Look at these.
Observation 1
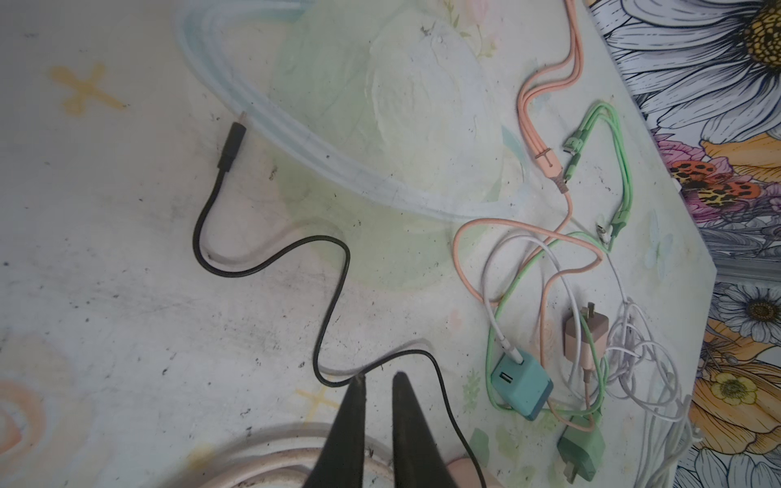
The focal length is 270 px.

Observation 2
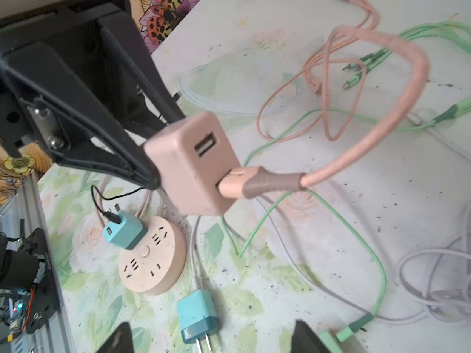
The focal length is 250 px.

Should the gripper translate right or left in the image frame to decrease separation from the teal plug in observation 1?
Right.
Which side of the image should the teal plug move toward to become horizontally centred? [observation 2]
Right.
